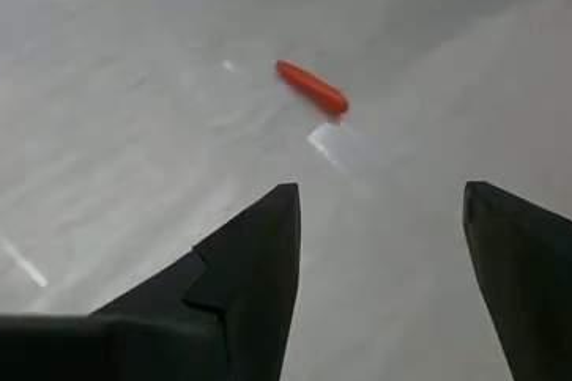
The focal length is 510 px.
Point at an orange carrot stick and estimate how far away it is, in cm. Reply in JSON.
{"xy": [319, 92], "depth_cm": 33.1}
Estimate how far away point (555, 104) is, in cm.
39.7
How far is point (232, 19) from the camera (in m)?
0.349
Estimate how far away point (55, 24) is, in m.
0.310
